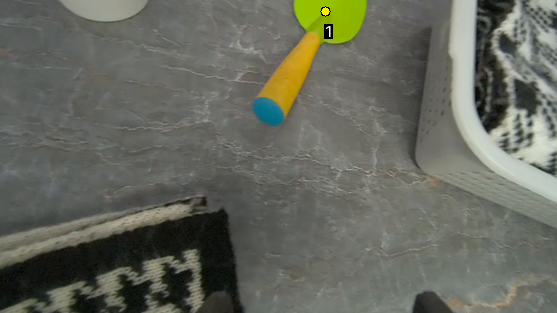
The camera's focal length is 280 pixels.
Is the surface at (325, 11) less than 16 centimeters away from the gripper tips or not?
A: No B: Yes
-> A
